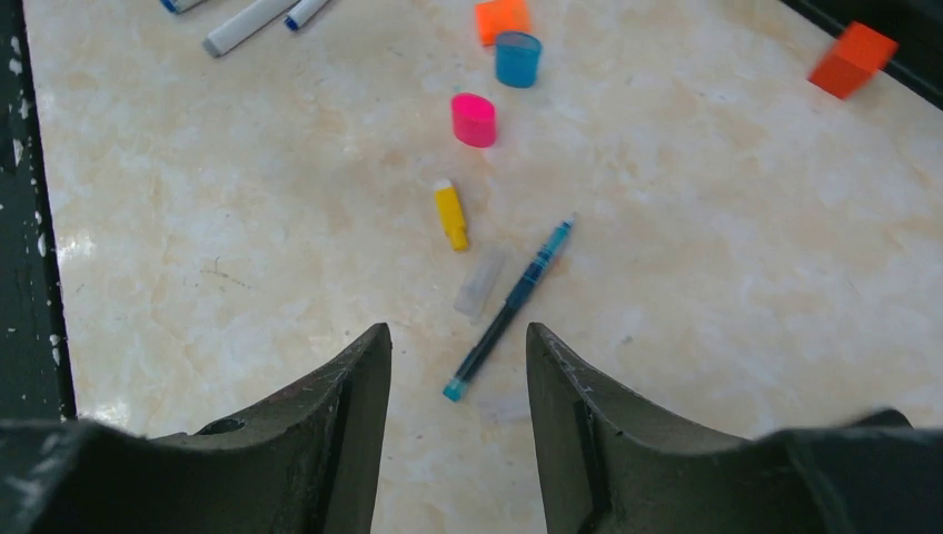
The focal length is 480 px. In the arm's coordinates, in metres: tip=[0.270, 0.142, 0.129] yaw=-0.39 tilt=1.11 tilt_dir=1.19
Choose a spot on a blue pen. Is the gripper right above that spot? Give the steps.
Blue pen: pixel (453, 392)
Going straight down, the gripper lands at: (467, 358)
Offset right in the image ≈ -0.008 m
Offset up in the image ≈ -0.018 m
Image right, in the arm's axes = (cos(yaw), sin(yaw)) = (cos(-0.39), sin(-0.39)) = (0.925, -0.380)
Image up, in the arm's axes = (-sin(yaw), cos(yaw)) = (0.380, 0.925)
Move = offset right * image right + offset up * image up = -0.008 * (0.925, -0.380) + (-0.018) * (0.380, 0.925) = (-0.014, -0.014) m
Goal = tip + move = (0.270, 0.142) + (-0.014, -0.014) = (0.256, 0.128) m
Distance to move = sqrt((-0.014)^2 + (-0.014)^2) = 0.01980 m
Lined up (within 0.02 m)? 0.01980 < 0.02, so yes
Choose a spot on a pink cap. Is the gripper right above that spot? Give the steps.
Pink cap: pixel (473, 110)
Going straight down, the gripper lands at: (467, 358)
Offset right in the image ≈ 0.003 m
Offset up in the image ≈ 0.129 m
Image right, in the arm's axes = (cos(yaw), sin(yaw)) = (cos(-0.39), sin(-0.39)) = (0.925, -0.380)
Image up, in the arm's axes = (-sin(yaw), cos(yaw)) = (0.380, 0.925)
Move = offset right * image right + offset up * image up = 0.003 * (0.925, -0.380) + 0.129 * (0.380, 0.925) = (0.052, 0.118) m
Goal = tip + move = (0.270, 0.142) + (0.052, 0.118) = (0.322, 0.260) m
Distance to move = sqrt(0.052^2 + 0.118^2) = 0.129 m
Lined up (within 0.02 m)? 0.129 >= 0.02, so no
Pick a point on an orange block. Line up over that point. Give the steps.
Orange block: pixel (862, 50)
Going straight down, the gripper lands at: (467, 358)
Offset right in the image ≈ 0.218 m
Offset up in the image ≈ 0.165 m
Image right, in the arm's axes = (cos(yaw), sin(yaw)) = (cos(-0.39), sin(-0.39)) = (0.925, -0.380)
Image up, in the arm's axes = (-sin(yaw), cos(yaw)) = (0.380, 0.925)
Move = offset right * image right + offset up * image up = 0.218 * (0.925, -0.380) + 0.165 * (0.380, 0.925) = (0.264, 0.070) m
Goal = tip + move = (0.270, 0.142) + (0.264, 0.070) = (0.534, 0.212) m
Distance to move = sqrt(0.264^2 + 0.070^2) = 0.273 m
Lined up before moving (within 0.02 m)? 0.273 >= 0.02, so no
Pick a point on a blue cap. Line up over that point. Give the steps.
Blue cap: pixel (518, 47)
Going straight down, the gripper lands at: (467, 358)
Offset right in the image ≈ 0.028 m
Offset up in the image ≈ 0.168 m
Image right, in the arm's axes = (cos(yaw), sin(yaw)) = (cos(-0.39), sin(-0.39)) = (0.925, -0.380)
Image up, in the arm's axes = (-sin(yaw), cos(yaw)) = (0.380, 0.925)
Move = offset right * image right + offset up * image up = 0.028 * (0.925, -0.380) + 0.168 * (0.380, 0.925) = (0.090, 0.145) m
Goal = tip + move = (0.270, 0.142) + (0.090, 0.145) = (0.360, 0.287) m
Distance to move = sqrt(0.090^2 + 0.145^2) = 0.171 m
Lined up before moving (within 0.02 m)? 0.171 >= 0.02, so no
